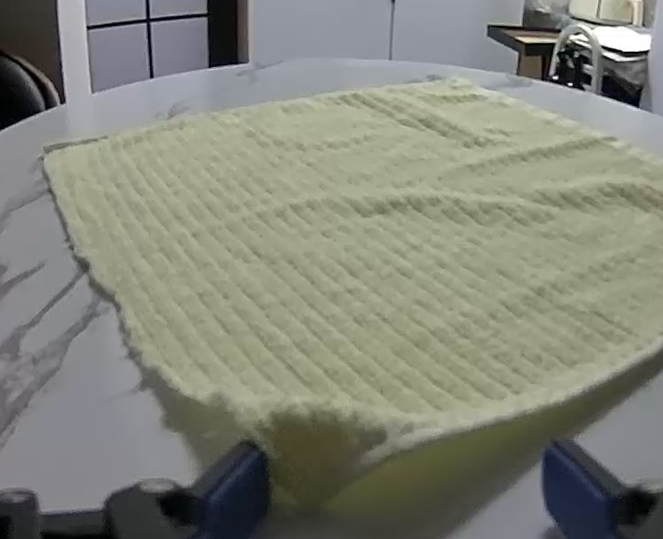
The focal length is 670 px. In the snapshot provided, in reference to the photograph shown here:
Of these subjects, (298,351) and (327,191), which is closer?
(298,351)

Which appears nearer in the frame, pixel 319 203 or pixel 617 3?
pixel 319 203

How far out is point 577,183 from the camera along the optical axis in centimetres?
34.5

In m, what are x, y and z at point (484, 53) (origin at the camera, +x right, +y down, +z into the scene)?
(0.537, -0.781, 2.250)

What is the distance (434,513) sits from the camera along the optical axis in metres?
0.16

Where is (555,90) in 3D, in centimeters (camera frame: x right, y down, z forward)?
(19.6, -16.1, 55.0)

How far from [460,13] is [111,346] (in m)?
2.20

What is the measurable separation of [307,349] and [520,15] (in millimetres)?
2292

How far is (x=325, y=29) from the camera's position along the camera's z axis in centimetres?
210.7

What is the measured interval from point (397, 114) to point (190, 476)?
0.32 metres

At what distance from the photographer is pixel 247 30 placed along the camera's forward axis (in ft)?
6.77

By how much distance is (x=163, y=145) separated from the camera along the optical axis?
1.296 feet

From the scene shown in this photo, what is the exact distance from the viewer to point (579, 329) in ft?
0.75

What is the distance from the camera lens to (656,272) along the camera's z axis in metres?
0.27

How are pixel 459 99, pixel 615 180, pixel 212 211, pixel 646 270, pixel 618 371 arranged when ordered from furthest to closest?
pixel 459 99, pixel 615 180, pixel 212 211, pixel 646 270, pixel 618 371

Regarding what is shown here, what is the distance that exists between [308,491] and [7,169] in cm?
31.3

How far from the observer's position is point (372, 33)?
2144 mm

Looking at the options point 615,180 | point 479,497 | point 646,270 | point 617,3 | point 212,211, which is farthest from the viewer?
point 617,3

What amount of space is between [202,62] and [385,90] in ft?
7.54

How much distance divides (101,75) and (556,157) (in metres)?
2.53

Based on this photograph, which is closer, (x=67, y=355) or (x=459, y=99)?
(x=67, y=355)

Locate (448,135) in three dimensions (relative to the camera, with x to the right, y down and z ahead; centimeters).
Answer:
(7.3, -8.5, 40.7)

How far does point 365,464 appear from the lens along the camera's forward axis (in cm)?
15.9
